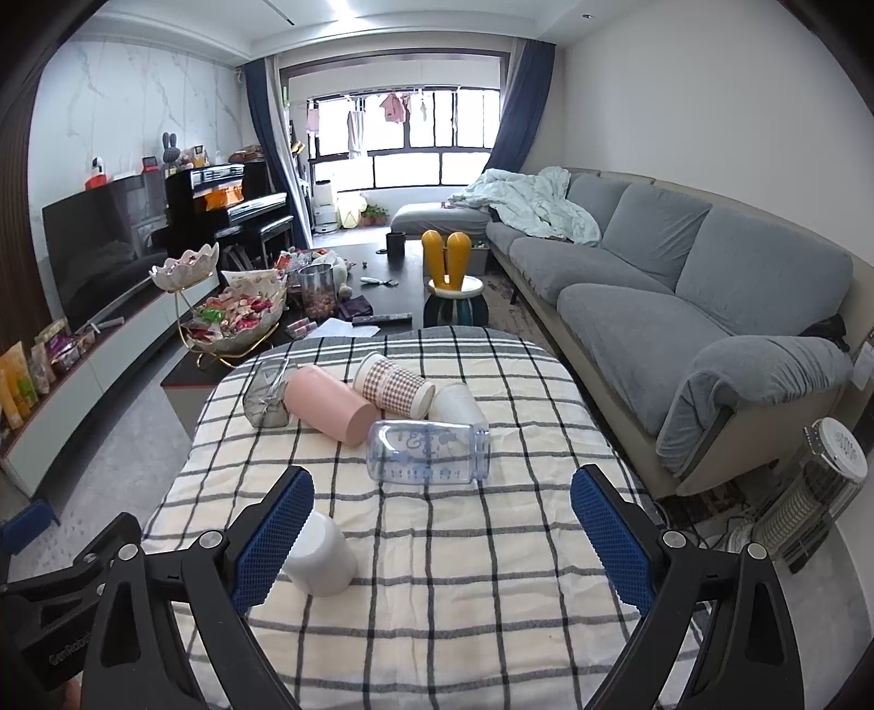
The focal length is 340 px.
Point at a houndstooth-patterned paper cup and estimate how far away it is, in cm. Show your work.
Position in the image: (393, 388)
Edge pixels: (358, 368), (428, 407)
Apparent span = sqrt((428 - 358)^2 + (407 - 368)^2) = 80 px
Real span: about 10.4 cm
Depth = focal length * real span / apparent span = 340 * 10.4 / 80 = 44.2 cm
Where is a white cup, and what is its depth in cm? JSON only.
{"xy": [320, 563], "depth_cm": 22.3}
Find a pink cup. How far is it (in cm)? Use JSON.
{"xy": [317, 397], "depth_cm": 39.0}
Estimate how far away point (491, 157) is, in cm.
283.1
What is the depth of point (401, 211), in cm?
262.8
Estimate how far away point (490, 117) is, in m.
3.674
